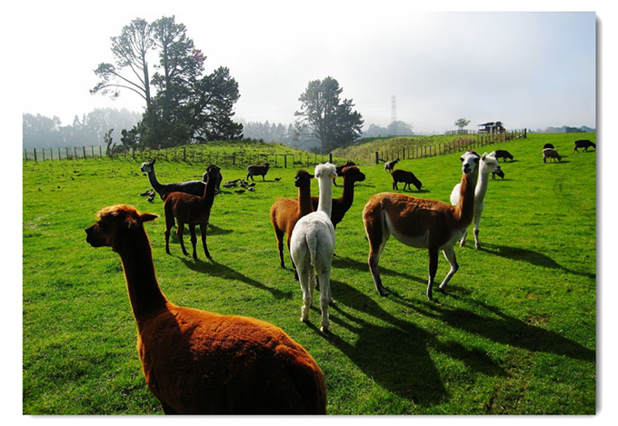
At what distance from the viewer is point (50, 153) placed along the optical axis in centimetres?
603

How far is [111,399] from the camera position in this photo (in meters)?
2.60

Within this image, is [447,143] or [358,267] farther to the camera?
[447,143]

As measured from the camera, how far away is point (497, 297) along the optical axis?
4.30 meters

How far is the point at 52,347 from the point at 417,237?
3.95 meters

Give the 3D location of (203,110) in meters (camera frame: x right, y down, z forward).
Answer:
(-2.01, -1.94, 6.60)

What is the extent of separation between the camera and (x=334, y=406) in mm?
2547

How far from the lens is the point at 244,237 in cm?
680

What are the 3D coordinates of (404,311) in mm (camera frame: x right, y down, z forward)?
(1107, 1133, 4023)

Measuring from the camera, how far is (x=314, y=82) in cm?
502

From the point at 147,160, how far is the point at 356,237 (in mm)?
4730

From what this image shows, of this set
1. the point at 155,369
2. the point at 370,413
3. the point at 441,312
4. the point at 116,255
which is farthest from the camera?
the point at 116,255

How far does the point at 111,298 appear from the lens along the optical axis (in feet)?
13.6

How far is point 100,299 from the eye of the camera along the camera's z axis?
4109mm

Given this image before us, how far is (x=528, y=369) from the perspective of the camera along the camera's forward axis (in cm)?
289

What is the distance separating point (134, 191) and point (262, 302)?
190 inches

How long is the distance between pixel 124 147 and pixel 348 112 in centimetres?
464

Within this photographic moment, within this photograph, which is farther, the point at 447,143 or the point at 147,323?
the point at 447,143

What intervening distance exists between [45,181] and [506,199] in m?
9.49

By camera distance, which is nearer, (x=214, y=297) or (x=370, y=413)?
(x=370, y=413)

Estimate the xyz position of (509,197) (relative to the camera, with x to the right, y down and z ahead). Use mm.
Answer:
(4913, -379, 8547)

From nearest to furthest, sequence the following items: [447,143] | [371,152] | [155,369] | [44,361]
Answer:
[155,369] → [44,361] → [371,152] → [447,143]

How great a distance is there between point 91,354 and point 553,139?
8.94 metres
